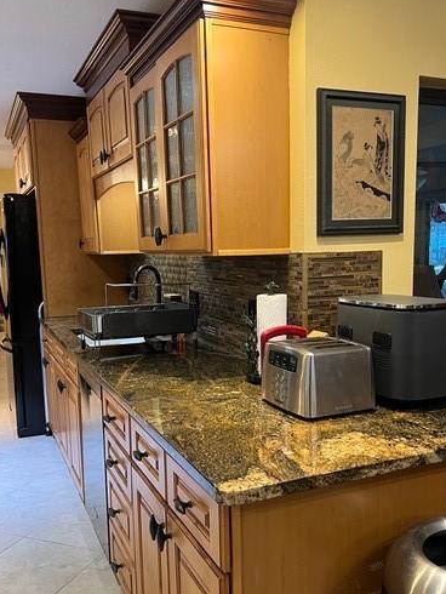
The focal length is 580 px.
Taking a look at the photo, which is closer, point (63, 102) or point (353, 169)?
point (353, 169)

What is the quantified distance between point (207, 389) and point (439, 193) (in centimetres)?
129

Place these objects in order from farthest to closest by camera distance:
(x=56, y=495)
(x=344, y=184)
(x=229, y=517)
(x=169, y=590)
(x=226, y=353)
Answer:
(x=56, y=495) → (x=226, y=353) → (x=344, y=184) → (x=169, y=590) → (x=229, y=517)

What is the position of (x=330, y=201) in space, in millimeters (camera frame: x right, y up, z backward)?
(376, 332, -2027)

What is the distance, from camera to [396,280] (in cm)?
218

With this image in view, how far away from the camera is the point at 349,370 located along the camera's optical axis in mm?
1551

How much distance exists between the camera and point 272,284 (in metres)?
2.06

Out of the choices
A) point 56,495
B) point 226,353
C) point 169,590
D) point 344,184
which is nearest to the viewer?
point 169,590

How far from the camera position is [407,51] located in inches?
82.6

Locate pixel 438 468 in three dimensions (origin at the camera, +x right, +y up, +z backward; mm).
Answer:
(522, -416, -1354)

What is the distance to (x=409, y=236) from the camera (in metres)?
2.18

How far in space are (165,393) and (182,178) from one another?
0.81 meters

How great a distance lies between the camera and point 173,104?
2203mm

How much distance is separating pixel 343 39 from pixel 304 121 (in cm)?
31

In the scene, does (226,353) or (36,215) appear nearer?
(226,353)

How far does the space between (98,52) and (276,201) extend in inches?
58.0

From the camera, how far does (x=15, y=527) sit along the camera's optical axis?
2867 mm

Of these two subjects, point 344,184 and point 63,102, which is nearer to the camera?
point 344,184

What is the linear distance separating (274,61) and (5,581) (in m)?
2.32

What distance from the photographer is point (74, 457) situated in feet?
10.3

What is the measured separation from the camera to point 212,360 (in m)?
2.49

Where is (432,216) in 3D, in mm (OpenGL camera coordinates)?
(864, 332, -2372)

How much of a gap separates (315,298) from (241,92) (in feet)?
2.44
